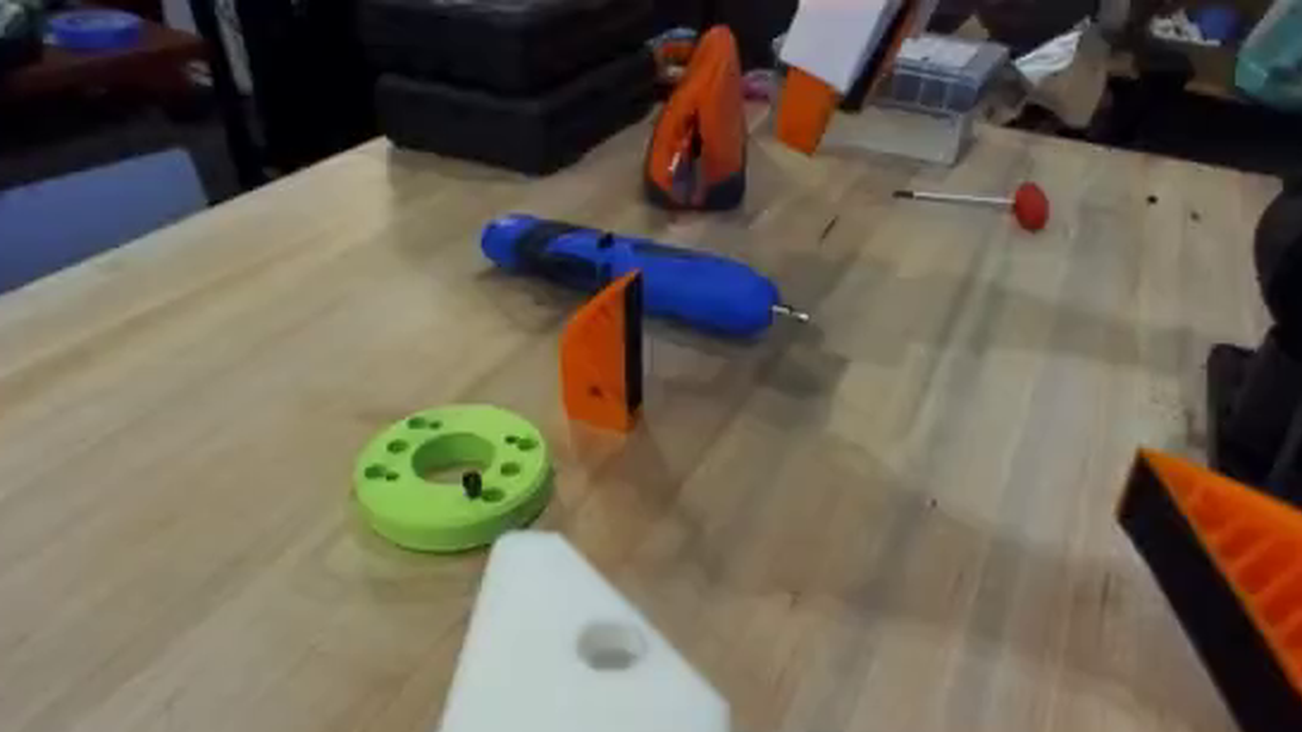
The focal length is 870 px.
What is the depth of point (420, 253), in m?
0.608
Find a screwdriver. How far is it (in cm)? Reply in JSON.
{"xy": [711, 294], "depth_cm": 51.8}
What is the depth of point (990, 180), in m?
0.787
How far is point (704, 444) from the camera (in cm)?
45.7
